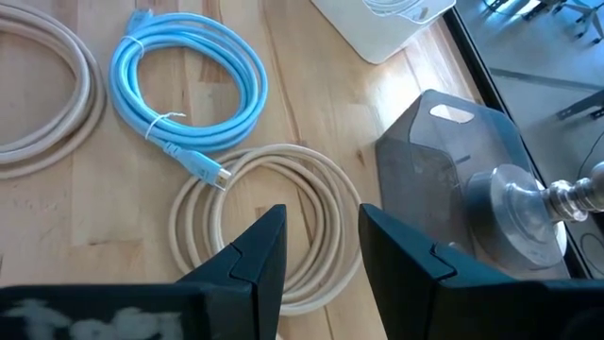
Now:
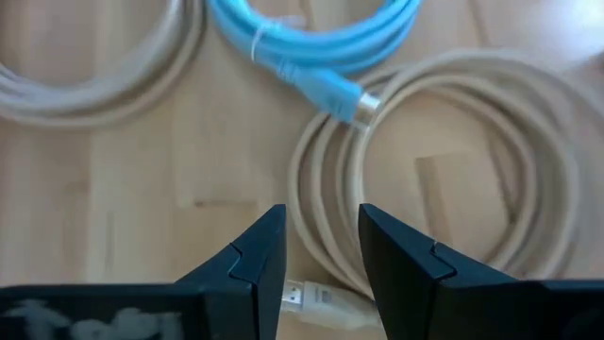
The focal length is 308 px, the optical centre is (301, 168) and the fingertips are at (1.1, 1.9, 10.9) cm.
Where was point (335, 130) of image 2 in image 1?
[203, 189]
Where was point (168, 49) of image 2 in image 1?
[78, 122]
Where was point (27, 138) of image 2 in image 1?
out of view
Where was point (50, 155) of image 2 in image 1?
out of view
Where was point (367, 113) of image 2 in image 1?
[224, 179]
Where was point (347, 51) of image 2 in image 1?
[211, 140]
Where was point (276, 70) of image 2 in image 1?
[163, 147]
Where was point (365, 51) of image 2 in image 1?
[222, 141]
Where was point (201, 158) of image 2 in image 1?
[97, 207]
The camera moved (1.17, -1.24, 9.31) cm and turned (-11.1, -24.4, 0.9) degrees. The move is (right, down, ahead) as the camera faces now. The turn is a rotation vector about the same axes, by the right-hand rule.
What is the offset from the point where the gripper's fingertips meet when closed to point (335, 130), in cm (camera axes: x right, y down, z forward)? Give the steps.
In image 1: (203, 189)
Lens distortion: small
With the camera's turn undone = (203, 189) rotated by (11.1, 24.4, -0.9) degrees = (338, 129)
Disparity in x = 338 − 335 = 3 px, too small to triangulate
Estimated depth ≈ 17.1 cm
Right of the camera = (x − centre x) × depth ÷ focal length = (335 − 301) × 17.1 ÷ 308 = 1.9 cm
Down from the camera = (y − centre y) × depth ÷ focal length = (130 − 168) × 17.1 ÷ 308 = -2.1 cm
Offset = (right, down, depth) − fingertips = (1.9, -2.1, 17.1) − (1.1, 1.9, 10.9) = (0.8, -4.0, 6.2) cm
Would the fingertips close on that exact spot? no
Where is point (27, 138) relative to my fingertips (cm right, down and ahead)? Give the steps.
In image 1: out of view, so can't triangulate
Estimated depth ≈ 17.1 cm
Right of the camera ≈ -15.4 cm
Down from the camera ≈ -1.7 cm
Offset = (right, down, depth) − fingertips = (-15.4, -1.7, 17.1) − (1.1, 1.9, 10.9) = (-16.5, -3.6, 6.2) cm
Would the fingertips close on that exact spot? no
